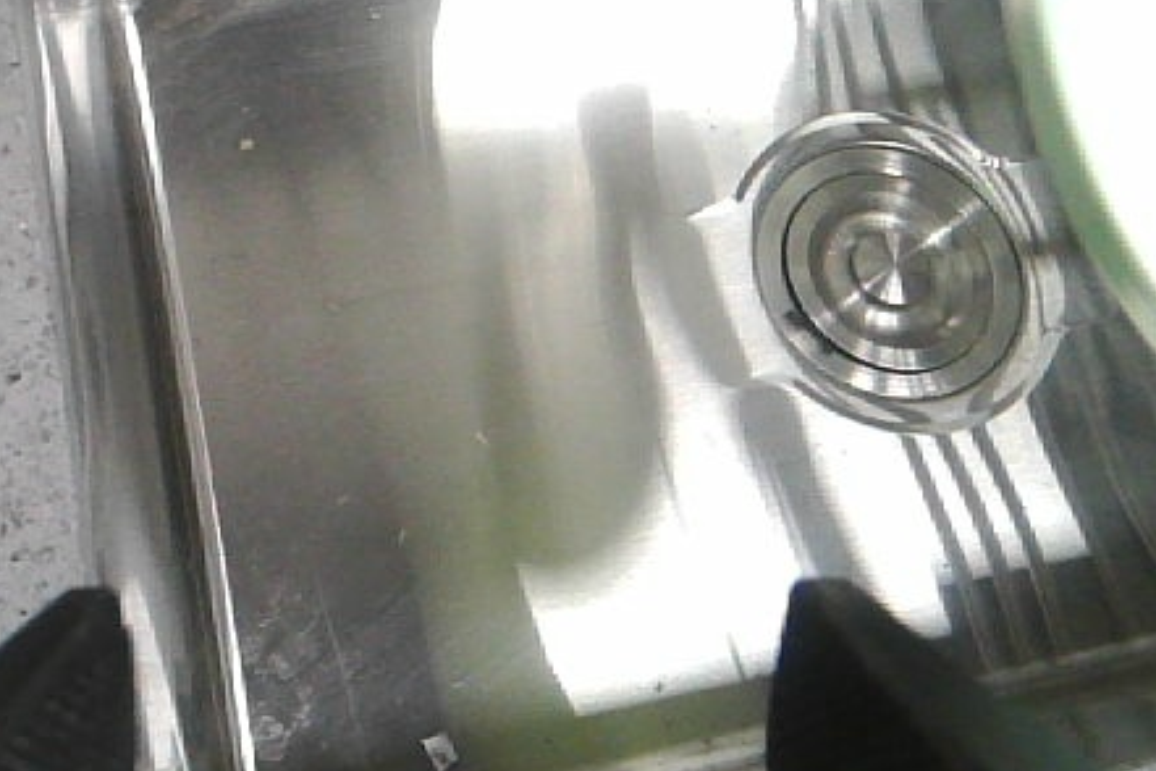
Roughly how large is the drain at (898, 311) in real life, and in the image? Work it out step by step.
Physical size ~ 13.0 cm
Opposite edges: (878, 117), (910, 425)
Apparent size = sqrt((910 - 878)**2 + (425 - 117)**2) = 310 px
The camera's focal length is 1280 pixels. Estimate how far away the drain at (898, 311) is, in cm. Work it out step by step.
Depth = focal length * physical size / apparent size = 1280 * 13.0 / 310 = 53.7 cm
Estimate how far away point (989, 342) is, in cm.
50.9
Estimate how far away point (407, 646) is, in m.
0.439
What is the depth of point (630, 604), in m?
0.454
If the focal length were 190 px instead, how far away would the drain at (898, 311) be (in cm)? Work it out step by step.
Depth = focal length * physical size / apparent size = 190 * 13.0 / 310 = 8.0 cm
